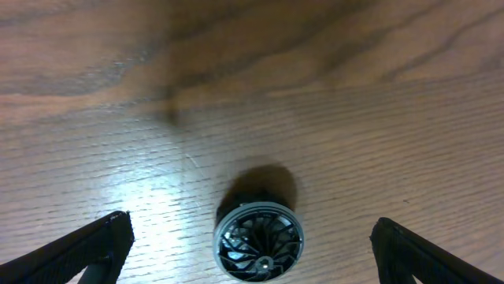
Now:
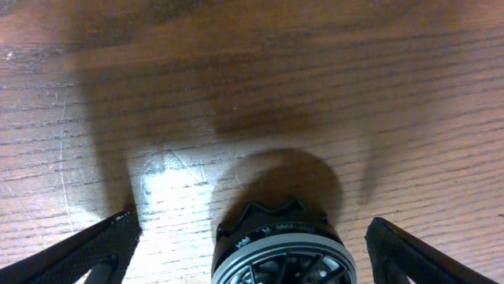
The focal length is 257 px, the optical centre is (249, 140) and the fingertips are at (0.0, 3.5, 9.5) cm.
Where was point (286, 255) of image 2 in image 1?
[257, 213]
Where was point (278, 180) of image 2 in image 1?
[253, 176]
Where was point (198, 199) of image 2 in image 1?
[205, 190]
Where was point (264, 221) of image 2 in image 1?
[246, 199]
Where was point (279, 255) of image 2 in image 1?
[253, 213]
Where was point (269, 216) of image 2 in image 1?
[249, 197]
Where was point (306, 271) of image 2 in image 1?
[269, 225]
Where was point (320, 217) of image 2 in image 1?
[281, 200]
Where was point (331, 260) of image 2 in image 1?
[284, 218]
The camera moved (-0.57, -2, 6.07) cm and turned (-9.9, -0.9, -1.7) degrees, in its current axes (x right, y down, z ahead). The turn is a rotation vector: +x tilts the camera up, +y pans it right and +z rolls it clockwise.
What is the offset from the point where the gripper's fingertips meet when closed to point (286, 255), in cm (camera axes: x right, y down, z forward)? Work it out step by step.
In image 1: (257, 213)
Lens distortion: small
With the camera's turn undone = (257, 213) rotated by (9.9, 0.9, 1.7) degrees = (259, 167)
Shift in y = 167 - 255 = -88 px
Pixels from centre = 167 - 140 = 27 px
Depth = (focal length * move down - pixels from centre * move ahead) / shift = (257 * (-2) - 27 * 6.07) / (-88) = (-514 - 163.89) / (-88) = -677.89 / (-88) = 7.7 cm
Right of the camera = (x - centre x) * depth / focal length = (286 - 249) * 7.7 / 257 = 1.1 cm
Down from the camera = (y - centre y) * depth / focal length = (255 - 140) * 7.7 / 257 = 3.4 cm
From the fingertips = (right, down, depth) - fingertips = (1.1, 3.4, 7.7) - (0.0, 3.5, 9.5) = (1.1, -0.1, -1.8) cm
Between the fingers? yes
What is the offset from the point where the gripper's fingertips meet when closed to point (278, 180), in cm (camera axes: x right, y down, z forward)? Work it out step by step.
In image 1: (253, 176)
Lens distortion: small
With the camera's turn undone = (253, 176) rotated by (9.9, 0.9, 1.7) degrees = (257, 132)
Shift in y = 132 - 180 = -48 px
Pixels from centre = 132 - 140 = -8 px
Depth = (focal length * move down - pixels from centre * move ahead) / shift = (257 * (-2) - (-8) * 6.07) / (-48) = (-514 - (-48.56)) / (-48) = -465.44 / (-48) = 9.7 cm
Right of the camera = (x - centre x) * depth / focal length = (278 - 249) * 9.7 / 257 = 1.1 cm
Down from the camera = (y - centre y) * depth / focal length = (180 - 140) * 9.7 / 257 = 1.5 cm
From the fingertips = (right, down, depth) - fingertips = (1.1, 1.5, 9.7) - (0.0, 3.5, 9.5) = (1.1, -2.0, 0.2) cm
Between the fingers? maybe
